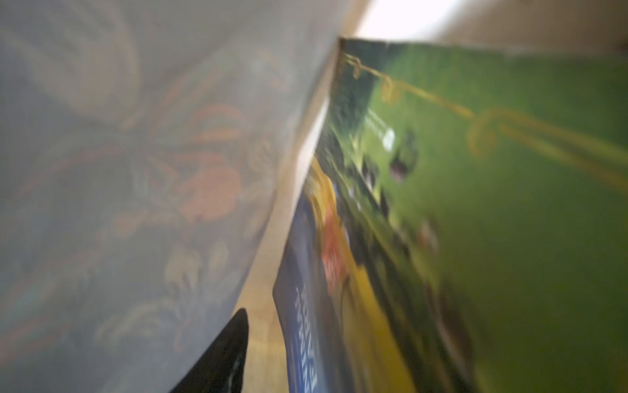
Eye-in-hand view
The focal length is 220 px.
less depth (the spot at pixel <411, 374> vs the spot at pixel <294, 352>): spot at pixel <411, 374>
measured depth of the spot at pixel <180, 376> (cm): 22
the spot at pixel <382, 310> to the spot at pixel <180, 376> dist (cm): 25
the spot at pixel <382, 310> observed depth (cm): 9
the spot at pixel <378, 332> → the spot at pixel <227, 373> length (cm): 6
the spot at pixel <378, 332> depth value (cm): 9
